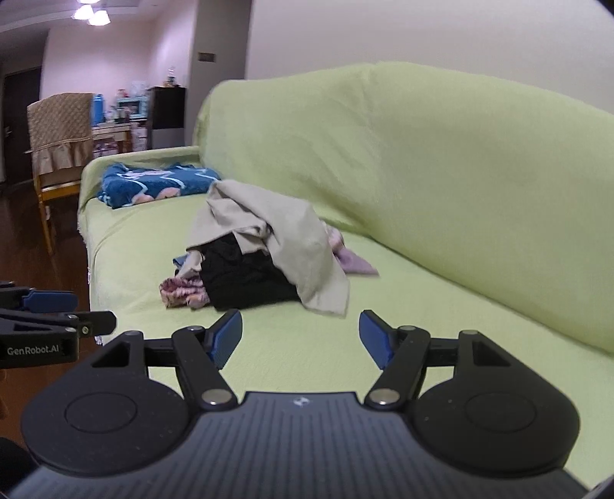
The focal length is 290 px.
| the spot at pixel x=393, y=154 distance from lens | 655 millimeters. |
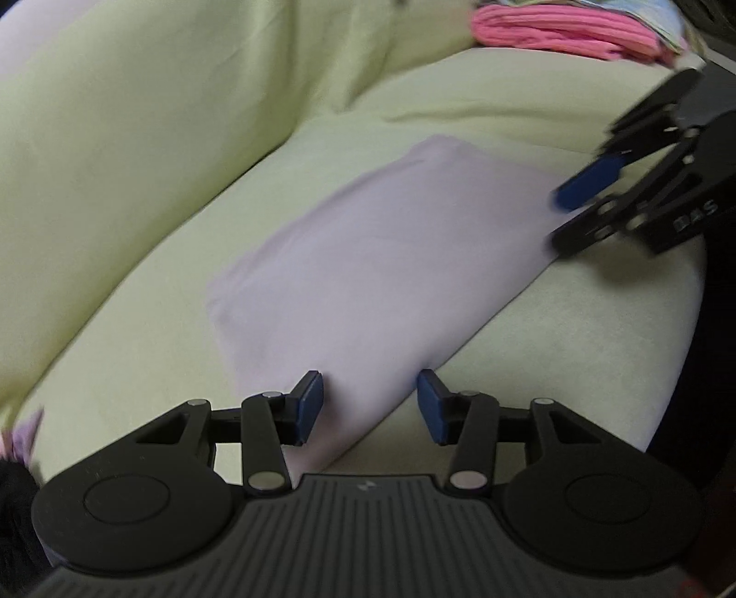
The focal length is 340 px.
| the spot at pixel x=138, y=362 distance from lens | 309 millimeters. |
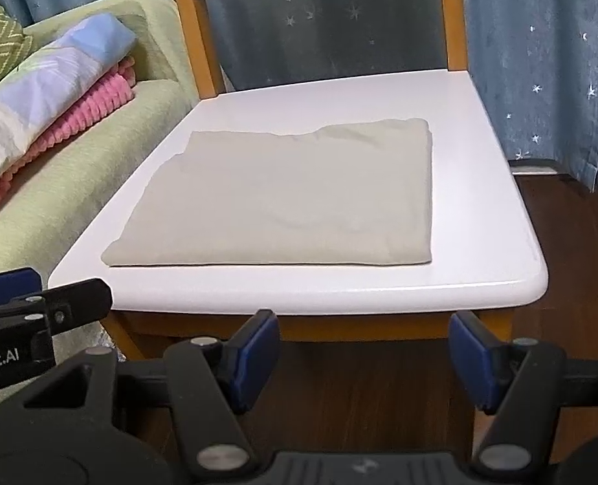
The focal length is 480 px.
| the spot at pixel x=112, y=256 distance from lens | 375 millimeters. |
